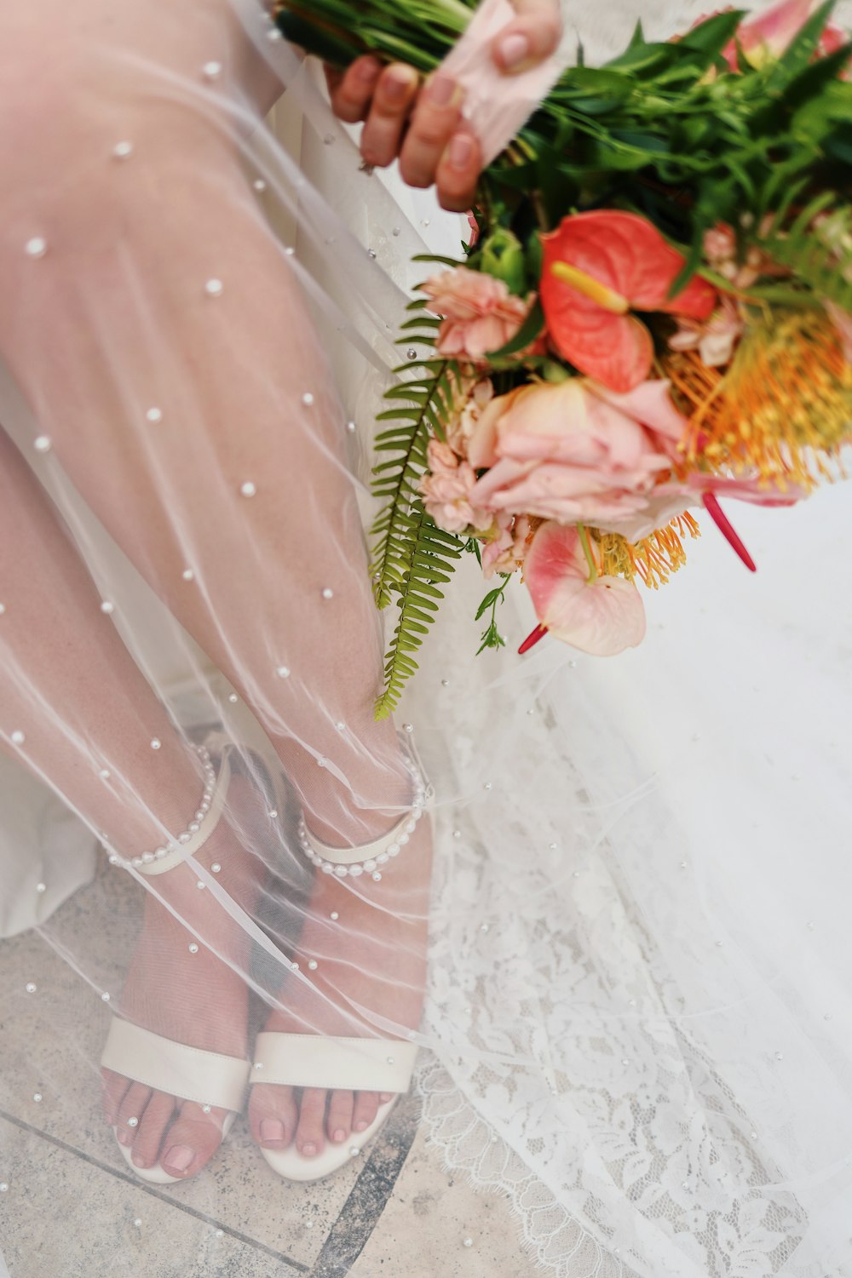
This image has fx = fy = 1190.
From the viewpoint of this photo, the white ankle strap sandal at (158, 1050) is 23.6 inches away.
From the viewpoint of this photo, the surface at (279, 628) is 20.0 inches away.
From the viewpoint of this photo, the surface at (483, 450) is 16.5 inches away.
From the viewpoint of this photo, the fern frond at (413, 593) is 20.0 inches away.
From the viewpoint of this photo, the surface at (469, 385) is 16.9 inches away.
